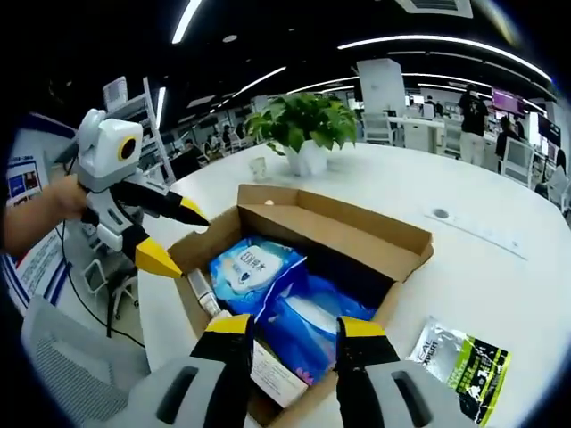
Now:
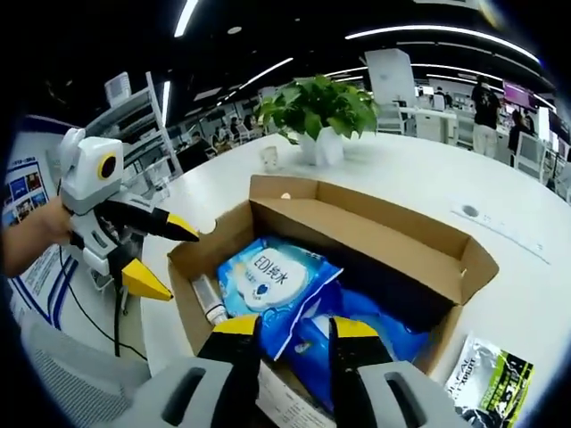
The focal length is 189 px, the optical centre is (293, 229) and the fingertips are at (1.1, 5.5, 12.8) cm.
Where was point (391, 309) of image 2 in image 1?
[348, 290]
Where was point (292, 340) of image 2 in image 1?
[265, 311]
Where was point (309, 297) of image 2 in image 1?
[279, 278]
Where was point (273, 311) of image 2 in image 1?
[253, 293]
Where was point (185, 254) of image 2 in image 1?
[182, 251]
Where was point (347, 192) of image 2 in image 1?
[323, 199]
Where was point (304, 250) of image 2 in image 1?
[280, 245]
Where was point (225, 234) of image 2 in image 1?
[216, 234]
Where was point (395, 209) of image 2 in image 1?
[364, 213]
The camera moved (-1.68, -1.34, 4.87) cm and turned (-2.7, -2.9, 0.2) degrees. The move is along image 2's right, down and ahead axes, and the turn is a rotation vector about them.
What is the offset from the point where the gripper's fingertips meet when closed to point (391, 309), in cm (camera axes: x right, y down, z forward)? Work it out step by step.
Match in image 1: (348, 290)
Lens distortion: too large to triangulate
Estimated depth ≈ 13.4 cm
Right of the camera ≈ 8.2 cm
Down from the camera ≈ 6.8 cm
Offset = (right, down, depth) − fingertips = (8.2, 6.8, 13.4) − (1.1, 5.5, 12.8) = (7.1, 1.3, 0.6) cm
Between the fingers? no
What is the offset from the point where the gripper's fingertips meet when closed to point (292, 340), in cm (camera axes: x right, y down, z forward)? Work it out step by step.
Match in image 1: (265, 311)
Lens distortion: too large to triangulate
Estimated depth ≈ 13.5 cm
Right of the camera ≈ -0.1 cm
Down from the camera ≈ 9.0 cm
Offset = (right, down, depth) − fingertips = (-0.1, 9.0, 13.5) − (1.1, 5.5, 12.8) = (-1.2, 3.5, 0.7) cm
Between the fingers? no
